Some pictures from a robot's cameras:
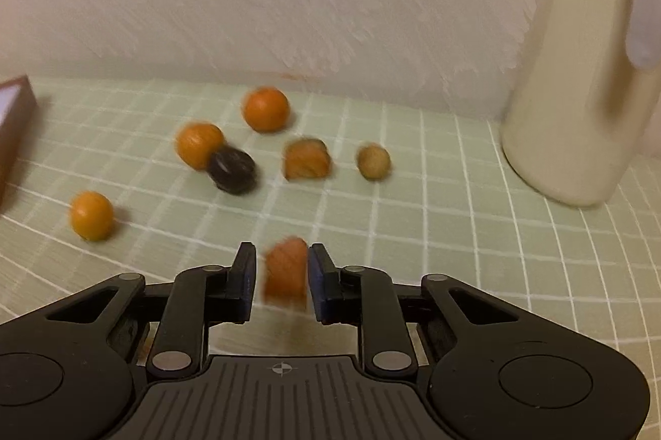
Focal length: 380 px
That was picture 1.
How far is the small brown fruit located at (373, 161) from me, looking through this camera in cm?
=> 27.8 cm
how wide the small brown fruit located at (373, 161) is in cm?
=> 2.7 cm
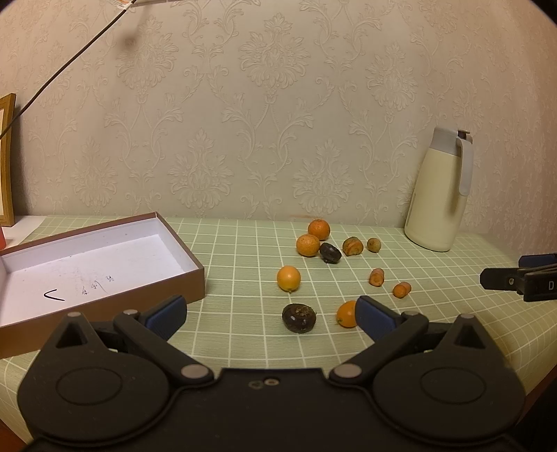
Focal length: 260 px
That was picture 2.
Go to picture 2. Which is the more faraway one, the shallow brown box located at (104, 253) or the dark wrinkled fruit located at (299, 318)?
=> The shallow brown box
